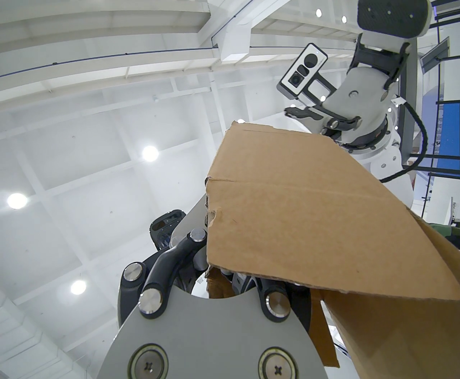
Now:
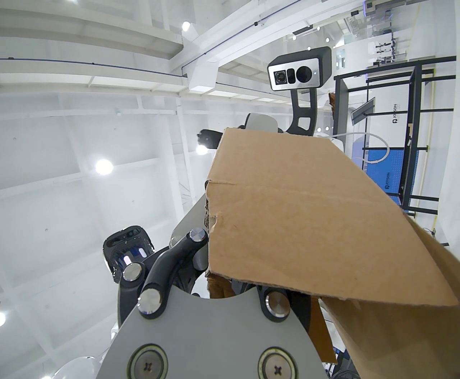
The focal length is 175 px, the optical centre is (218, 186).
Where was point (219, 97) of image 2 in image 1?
[255, 62]
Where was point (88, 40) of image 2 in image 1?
[118, 30]
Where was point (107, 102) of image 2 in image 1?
[145, 90]
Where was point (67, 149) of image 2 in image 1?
[118, 140]
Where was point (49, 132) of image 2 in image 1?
[102, 126]
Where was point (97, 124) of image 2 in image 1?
[139, 113]
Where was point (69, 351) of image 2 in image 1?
hidden
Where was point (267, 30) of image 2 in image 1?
out of view
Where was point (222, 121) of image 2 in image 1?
[261, 89]
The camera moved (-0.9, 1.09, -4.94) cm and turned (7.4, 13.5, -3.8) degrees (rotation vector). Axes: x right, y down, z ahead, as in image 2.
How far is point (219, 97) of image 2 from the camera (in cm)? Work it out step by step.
Same point in image 1: (255, 62)
Lens distortion: too large to triangulate
Depth ≈ 436.8 cm
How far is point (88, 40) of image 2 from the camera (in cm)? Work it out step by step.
Same point in image 1: (118, 30)
Lens distortion: too large to triangulate
Depth ≈ 270.5 cm
